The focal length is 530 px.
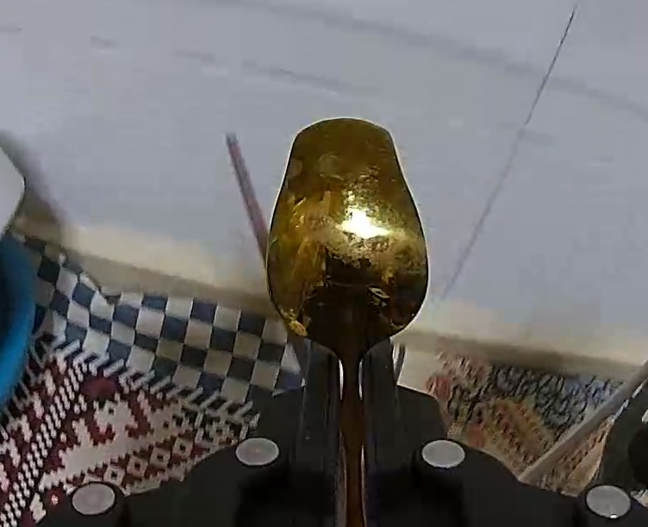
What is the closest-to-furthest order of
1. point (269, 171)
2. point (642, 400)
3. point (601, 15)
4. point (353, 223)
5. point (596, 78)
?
point (353, 223), point (642, 400), point (601, 15), point (596, 78), point (269, 171)

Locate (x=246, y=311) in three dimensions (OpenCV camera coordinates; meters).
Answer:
(-0.046, 0.029, 0.309)

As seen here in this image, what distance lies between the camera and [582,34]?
0.181 meters

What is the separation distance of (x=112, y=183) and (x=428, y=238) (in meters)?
0.175

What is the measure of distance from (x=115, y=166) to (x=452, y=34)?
0.184 m

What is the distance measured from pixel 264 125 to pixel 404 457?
0.186m

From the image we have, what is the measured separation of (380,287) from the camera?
104mm

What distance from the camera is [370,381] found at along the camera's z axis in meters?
0.099

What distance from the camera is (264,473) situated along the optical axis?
0.077 metres

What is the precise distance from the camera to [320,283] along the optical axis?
0.105m

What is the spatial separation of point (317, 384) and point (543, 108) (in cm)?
17.1

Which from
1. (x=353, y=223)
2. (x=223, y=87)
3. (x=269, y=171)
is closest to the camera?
(x=353, y=223)

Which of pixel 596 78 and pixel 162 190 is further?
pixel 162 190

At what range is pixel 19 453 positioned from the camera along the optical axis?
24.4 centimetres

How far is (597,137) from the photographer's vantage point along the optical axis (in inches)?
8.40

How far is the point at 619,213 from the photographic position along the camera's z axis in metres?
0.241

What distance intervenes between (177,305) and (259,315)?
4.9 centimetres

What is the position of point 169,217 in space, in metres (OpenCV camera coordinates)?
(-0.087, -0.025, 0.287)

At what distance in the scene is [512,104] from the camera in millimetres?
210

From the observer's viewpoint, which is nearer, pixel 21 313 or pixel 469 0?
pixel 469 0

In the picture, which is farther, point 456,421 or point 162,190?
point 456,421

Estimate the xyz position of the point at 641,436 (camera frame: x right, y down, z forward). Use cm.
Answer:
(8.1, 4.7, 11.5)

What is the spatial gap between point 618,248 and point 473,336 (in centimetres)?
10.0
